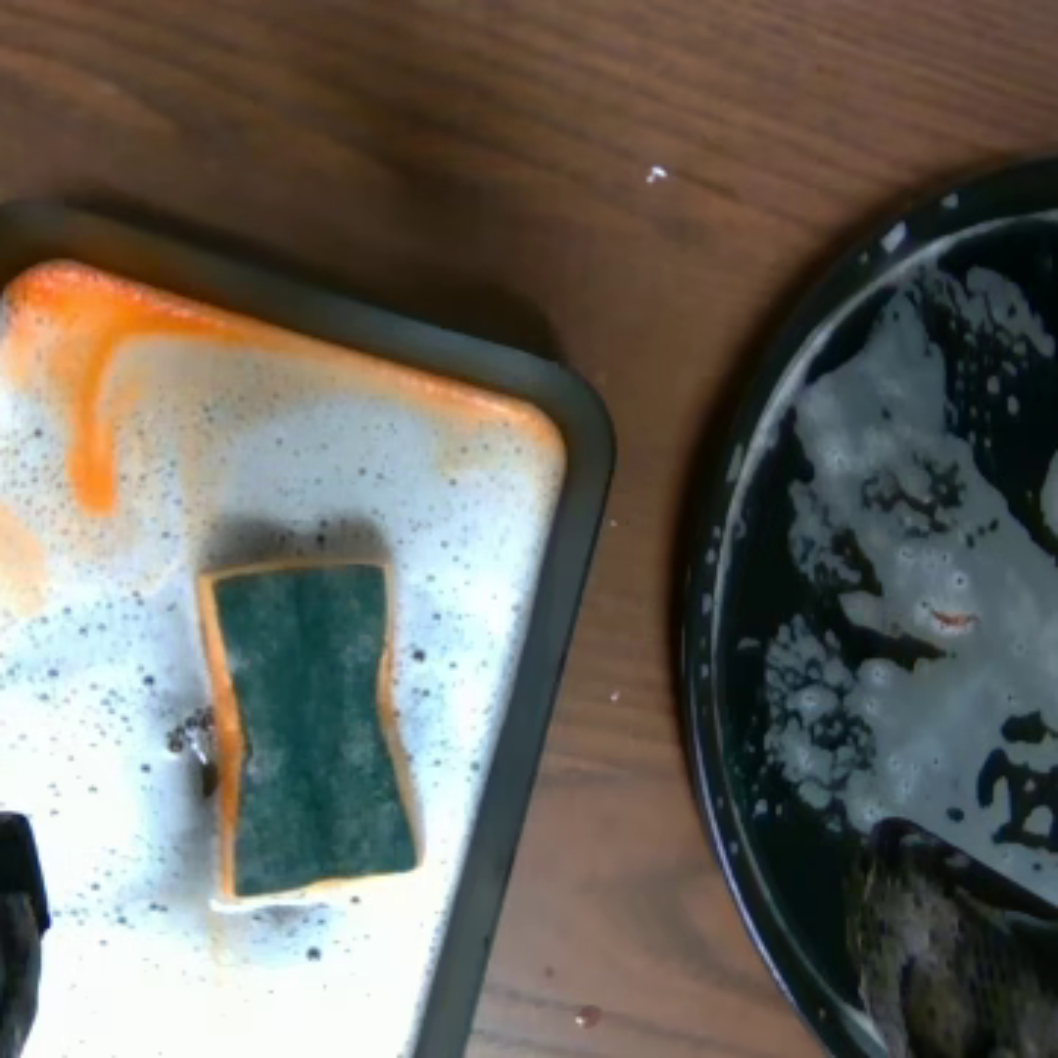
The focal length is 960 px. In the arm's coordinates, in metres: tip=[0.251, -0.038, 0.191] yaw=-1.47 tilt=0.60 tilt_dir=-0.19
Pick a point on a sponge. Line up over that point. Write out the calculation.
Sponge: at (295, 615)
Spot straight below the gripper: (320, 722)
Error right in the picture ≈ -0.008 m
Error up in the picture ≈ 0.029 m
Picture right, in the arm's axes = (cos(yaw), sin(yaw)) = (cos(-1.47), sin(-1.47)) = (0.101, -0.995)
Picture up, in the arm's axes = (-sin(yaw), cos(yaw)) = (0.995, 0.101)
Move = error right × picture right + error up × picture up = -0.008 × (0.101, -0.995) + 0.029 × (0.995, 0.101) = (0.028, 0.011) m
New position = tip + move = (0.251, -0.038) + (0.028, 0.011) = (0.279, -0.027) m
Distance to move = √(0.028² + 0.011²) = 0.030 m
Lined up to begin with (within 0.02 m)? 0.030 ≥ 0.02, so no
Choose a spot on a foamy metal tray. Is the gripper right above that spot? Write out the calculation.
Foamy metal tray: at (398, 465)
Spot straight below the gripper: (320, 722)
Error right in the picture ≈ 0.023 m
Error up in the picture ≈ 0.076 m
Picture right, in the arm's axes = (cos(yaw), sin(yaw)) = (cos(-1.47), sin(-1.47)) = (0.101, -0.995)
Picture up, in the arm's axes = (-sin(yaw), cos(yaw)) = (0.995, 0.101)
Move = error right × picture right + error up × picture up = 0.023 × (0.101, -0.995) + 0.076 × (0.995, 0.101) = (0.078, -0.015) m
New position = tip + move = (0.251, -0.038) + (0.078, -0.015) = (0.329, -0.053) m
Distance to move = √(0.078² + (-0.015)²) = 0.079 m
Lined up (within 0.02 m)? 0.079 ≥ 0.02, so no
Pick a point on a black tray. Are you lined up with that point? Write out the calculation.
Black tray: at (33, 233)
Spot straight below the gripper: (320, 722)
Error right in the picture ≈ -0.084 m
Error up in the picture ≈ 0.135 m
Picture right, in the arm's axes = (cos(yaw), sin(yaw)) = (cos(-1.47), sin(-1.47)) = (0.101, -0.995)
Picture up, in the arm's axes = (-sin(yaw), cos(yaw)) = (0.995, 0.101)
Move = error right × picture right + error up × picture up = -0.084 × (0.101, -0.995) + 0.135 × (0.995, 0.101) = (0.126, 0.097) m
New position = tip + move = (0.251, -0.038) + (0.126, 0.097) = (0.377, 0.059) m
Distance to move = √(0.126² + 0.097²) = 0.159 m
Lined up (within 0.02 m)? 0.159 ≥ 0.02, so no
